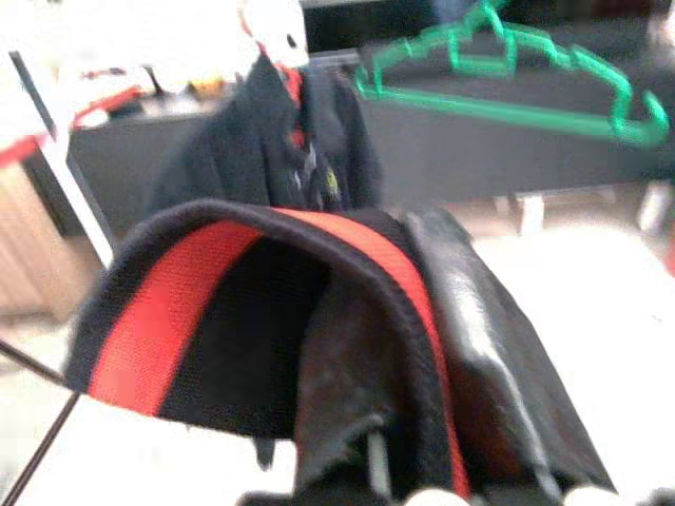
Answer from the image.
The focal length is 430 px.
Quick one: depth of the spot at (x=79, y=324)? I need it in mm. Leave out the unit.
70
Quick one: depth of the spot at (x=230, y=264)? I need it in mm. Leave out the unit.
78
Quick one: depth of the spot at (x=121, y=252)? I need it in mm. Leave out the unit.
66
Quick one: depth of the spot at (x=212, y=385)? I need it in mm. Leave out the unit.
85
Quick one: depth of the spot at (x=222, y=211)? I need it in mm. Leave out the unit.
62
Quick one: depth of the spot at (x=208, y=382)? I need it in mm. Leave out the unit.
84
